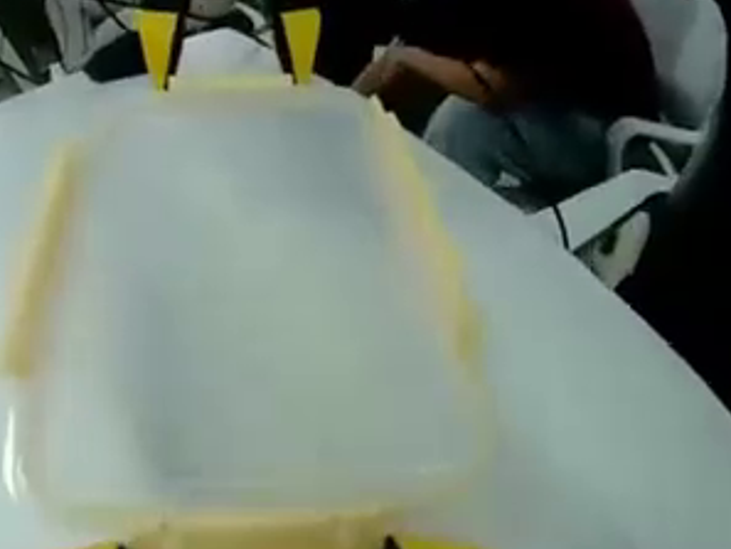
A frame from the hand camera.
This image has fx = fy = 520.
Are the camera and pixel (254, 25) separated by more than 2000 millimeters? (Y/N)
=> N
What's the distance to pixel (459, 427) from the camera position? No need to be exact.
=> 227 millimeters
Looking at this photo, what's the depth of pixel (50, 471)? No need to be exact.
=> 181 millimeters
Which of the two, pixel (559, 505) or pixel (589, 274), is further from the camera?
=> Pixel (589, 274)
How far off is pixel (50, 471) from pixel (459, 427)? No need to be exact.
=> 183 millimeters
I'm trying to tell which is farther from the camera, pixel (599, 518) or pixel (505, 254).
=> Pixel (505, 254)
